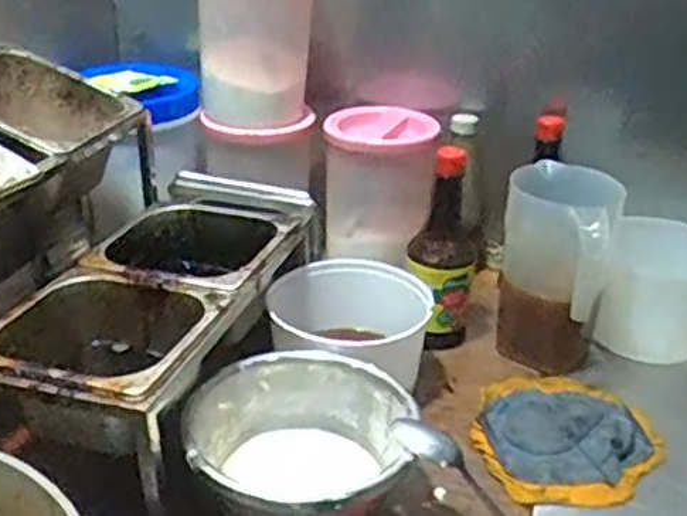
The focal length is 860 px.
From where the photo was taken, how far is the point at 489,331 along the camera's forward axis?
1.020m

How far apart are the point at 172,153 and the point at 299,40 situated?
8.50 inches

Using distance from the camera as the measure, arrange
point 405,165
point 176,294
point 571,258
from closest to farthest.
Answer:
1. point 176,294
2. point 571,258
3. point 405,165

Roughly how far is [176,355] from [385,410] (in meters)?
0.208

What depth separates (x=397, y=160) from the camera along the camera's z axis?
1056 millimetres

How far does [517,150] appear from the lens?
128.8cm

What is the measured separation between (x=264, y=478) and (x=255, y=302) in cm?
18.2

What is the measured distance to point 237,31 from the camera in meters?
1.034

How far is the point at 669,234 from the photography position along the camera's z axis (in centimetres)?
106.6

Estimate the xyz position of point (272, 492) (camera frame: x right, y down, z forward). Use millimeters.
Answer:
(-71, 235, 864)

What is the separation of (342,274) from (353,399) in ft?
0.619

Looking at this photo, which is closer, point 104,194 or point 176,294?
point 176,294

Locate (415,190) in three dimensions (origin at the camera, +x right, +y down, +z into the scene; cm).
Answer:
(8.9, -8.3, 106.9)

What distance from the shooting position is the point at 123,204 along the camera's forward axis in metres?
1.122

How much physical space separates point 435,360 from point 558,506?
243mm

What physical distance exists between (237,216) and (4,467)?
405mm

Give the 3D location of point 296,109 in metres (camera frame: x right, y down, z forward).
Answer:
(-0.061, -0.192, 1.123)

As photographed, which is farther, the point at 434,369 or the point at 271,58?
the point at 271,58

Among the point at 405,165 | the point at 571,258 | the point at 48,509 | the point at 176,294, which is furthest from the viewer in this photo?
the point at 405,165

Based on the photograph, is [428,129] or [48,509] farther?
[428,129]

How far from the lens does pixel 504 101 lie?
122.9 centimetres

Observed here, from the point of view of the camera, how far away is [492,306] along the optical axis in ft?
3.508

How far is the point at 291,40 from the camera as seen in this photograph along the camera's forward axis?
1.080 meters
